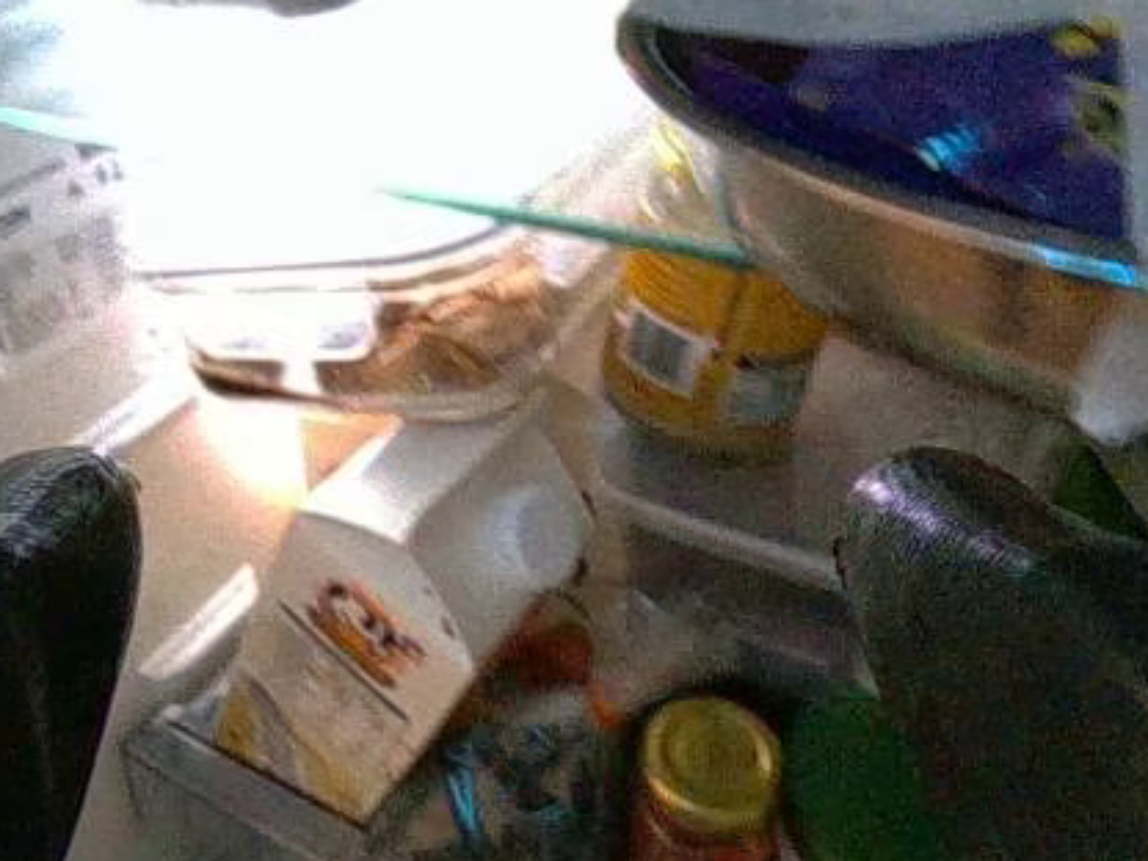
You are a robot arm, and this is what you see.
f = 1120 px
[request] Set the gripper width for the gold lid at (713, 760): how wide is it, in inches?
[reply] 1.4 inches
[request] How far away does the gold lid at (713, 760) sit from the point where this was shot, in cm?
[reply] 29.9 centimeters
